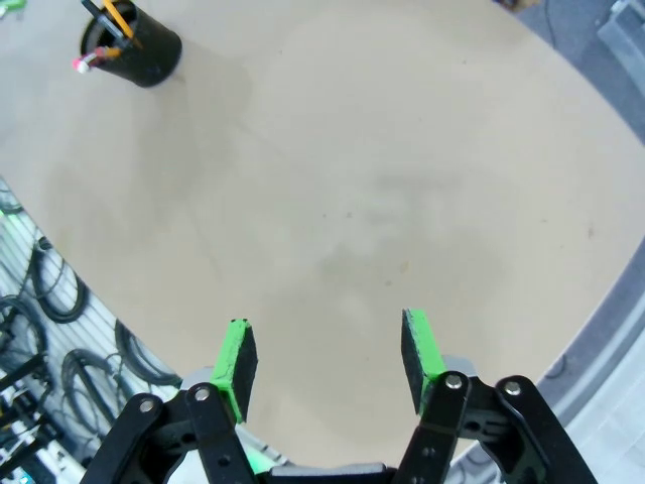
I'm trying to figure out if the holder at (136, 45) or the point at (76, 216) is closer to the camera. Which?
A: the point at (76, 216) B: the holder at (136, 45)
B: the holder at (136, 45)
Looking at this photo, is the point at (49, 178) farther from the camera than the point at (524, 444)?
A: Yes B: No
A: Yes
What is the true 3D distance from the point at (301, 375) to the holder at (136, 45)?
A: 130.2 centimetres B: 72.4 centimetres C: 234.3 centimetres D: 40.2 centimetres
D: 40.2 centimetres
